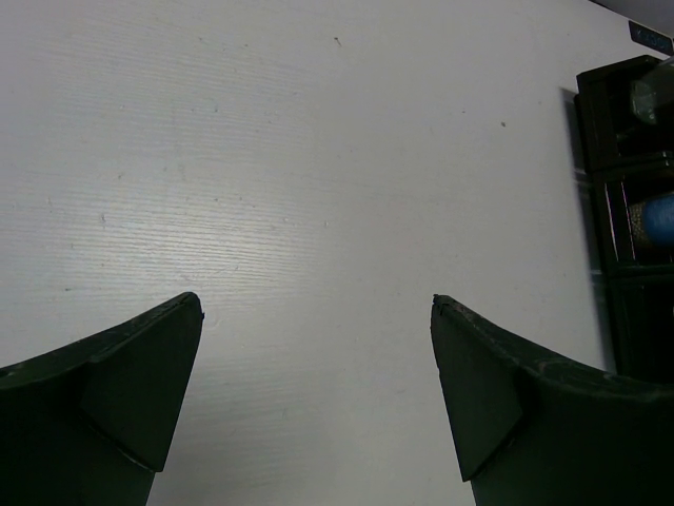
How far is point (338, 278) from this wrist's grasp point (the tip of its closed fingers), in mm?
195

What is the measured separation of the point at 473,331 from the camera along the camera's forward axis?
104 mm

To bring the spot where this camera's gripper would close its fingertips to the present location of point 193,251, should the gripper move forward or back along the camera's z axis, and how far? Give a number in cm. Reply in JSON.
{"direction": "forward", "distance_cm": 15.2}

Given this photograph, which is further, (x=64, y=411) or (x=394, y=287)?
(x=394, y=287)

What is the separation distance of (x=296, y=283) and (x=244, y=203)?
74 millimetres

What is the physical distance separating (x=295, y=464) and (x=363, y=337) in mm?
109

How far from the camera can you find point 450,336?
4.89 inches

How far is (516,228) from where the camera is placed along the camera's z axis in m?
0.436

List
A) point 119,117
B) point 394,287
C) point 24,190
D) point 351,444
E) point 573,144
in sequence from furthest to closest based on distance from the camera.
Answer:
point 573,144 → point 394,287 → point 351,444 → point 119,117 → point 24,190

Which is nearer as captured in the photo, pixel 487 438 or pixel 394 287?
pixel 487 438

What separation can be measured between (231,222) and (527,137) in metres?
0.353

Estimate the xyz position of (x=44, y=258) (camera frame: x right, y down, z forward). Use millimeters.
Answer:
(-183, 1, 264)

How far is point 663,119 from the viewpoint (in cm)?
48.3

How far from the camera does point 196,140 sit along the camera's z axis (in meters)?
0.315

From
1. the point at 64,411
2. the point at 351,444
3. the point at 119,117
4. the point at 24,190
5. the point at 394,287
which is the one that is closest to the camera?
the point at 64,411

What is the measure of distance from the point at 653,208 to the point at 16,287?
23.32 inches

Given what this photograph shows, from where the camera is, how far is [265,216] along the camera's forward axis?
32.8 centimetres

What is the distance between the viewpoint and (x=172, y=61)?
318mm

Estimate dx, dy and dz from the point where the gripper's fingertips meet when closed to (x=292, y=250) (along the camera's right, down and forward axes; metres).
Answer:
(-0.024, -0.022, 0.182)

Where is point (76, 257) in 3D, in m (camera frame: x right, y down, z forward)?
(-0.167, 0.000, 0.271)

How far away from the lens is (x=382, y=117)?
389 millimetres

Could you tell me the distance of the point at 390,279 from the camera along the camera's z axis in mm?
363

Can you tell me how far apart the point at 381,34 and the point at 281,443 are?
0.381 meters

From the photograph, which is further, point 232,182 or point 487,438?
point 232,182

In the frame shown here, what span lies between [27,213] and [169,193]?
0.088 m

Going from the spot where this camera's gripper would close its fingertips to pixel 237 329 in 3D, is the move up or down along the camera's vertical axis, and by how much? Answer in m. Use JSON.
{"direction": "down", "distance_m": 0.037}

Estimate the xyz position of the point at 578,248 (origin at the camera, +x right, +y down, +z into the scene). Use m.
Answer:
(0.286, -0.010, 0.470)
